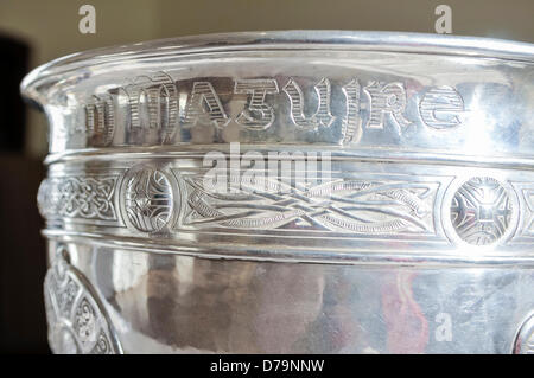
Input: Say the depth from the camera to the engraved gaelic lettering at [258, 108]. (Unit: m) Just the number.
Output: 0.415
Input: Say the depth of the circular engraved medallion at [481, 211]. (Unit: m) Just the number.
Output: 0.413
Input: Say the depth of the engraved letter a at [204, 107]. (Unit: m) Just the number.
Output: 0.423
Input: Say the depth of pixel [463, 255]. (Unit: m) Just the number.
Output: 0.413
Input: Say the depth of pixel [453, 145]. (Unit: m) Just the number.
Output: 0.413
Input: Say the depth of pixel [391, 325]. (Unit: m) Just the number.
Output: 0.411
